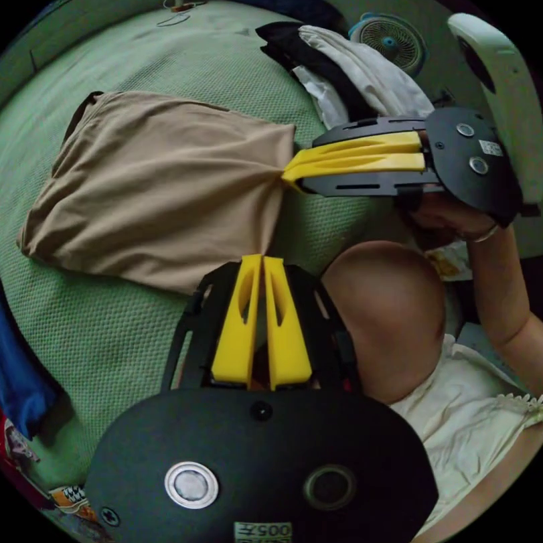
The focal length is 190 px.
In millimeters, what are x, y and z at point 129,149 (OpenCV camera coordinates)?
(-231, -199, 213)

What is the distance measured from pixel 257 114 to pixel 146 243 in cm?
30.1

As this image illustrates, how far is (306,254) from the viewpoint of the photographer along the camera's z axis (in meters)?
0.296

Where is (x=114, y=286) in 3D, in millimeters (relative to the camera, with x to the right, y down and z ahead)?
(-224, 23, 211)

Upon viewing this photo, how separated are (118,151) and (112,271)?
0.203m

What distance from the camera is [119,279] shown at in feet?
0.701

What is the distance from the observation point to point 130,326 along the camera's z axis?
0.214 m

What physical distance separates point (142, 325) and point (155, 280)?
7.2 cm

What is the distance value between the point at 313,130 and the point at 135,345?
1.603 ft

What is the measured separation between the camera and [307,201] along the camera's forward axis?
0.296 meters

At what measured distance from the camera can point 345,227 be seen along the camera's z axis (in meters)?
0.323

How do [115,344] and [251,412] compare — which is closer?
[251,412]

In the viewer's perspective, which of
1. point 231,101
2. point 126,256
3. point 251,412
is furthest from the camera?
point 231,101

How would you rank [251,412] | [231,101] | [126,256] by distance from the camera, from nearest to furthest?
[251,412] < [126,256] < [231,101]

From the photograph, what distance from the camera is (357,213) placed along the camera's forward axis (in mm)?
331

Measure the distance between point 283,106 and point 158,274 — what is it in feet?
1.281

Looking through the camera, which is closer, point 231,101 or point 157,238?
point 157,238

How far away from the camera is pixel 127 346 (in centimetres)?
21.3

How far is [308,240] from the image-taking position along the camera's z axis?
29.7 centimetres

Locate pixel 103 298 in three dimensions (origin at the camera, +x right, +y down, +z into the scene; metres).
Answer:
(-0.242, 0.040, 0.203)

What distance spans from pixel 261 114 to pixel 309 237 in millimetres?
253

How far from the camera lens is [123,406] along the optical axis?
19.9 centimetres
